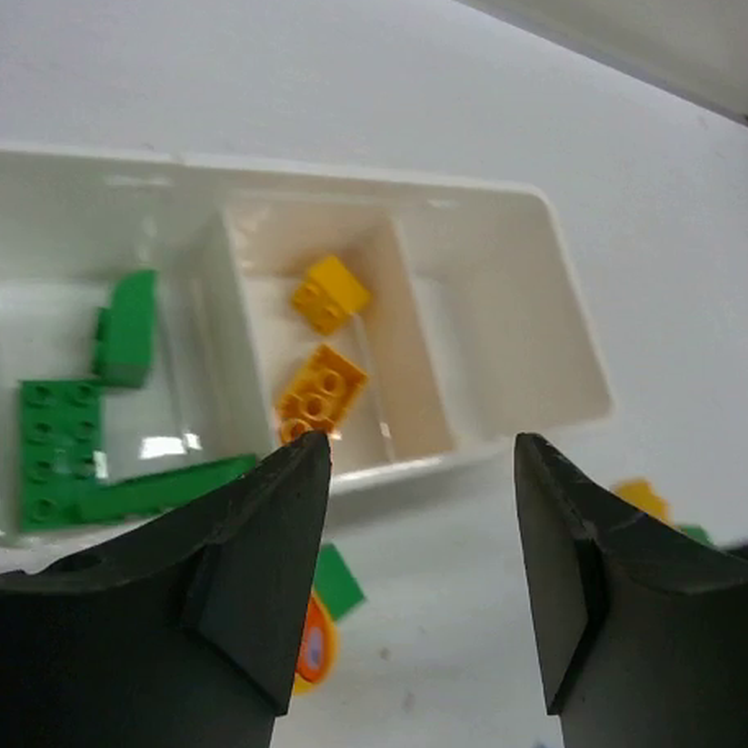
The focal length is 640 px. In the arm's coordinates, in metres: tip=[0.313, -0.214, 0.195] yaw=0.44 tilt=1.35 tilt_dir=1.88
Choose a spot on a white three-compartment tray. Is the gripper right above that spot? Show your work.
White three-compartment tray: pixel (575, 326)
Where the gripper would land: (231, 557)
Offset right in the image ~ 0.145 m
Offset up in the image ~ 0.122 m
Image right, in the arm's axes = (cos(yaw), sin(yaw)) = (cos(0.44), sin(0.44)) = (0.905, 0.426)
Image up, in the arm's axes = (-sin(yaw), cos(yaw)) = (-0.426, 0.905)
Move = offset right * image right + offset up * image up = 0.145 * (0.905, 0.426) + 0.122 * (-0.426, 0.905) = (0.079, 0.172) m
Goal = tip + move = (0.313, -0.214) + (0.079, 0.172) = (0.392, -0.042) m
Distance to move = sqrt(0.079**2 + 0.172**2) = 0.189 m
Lined up (within 0.02 m)? 0.189 >= 0.02, so no
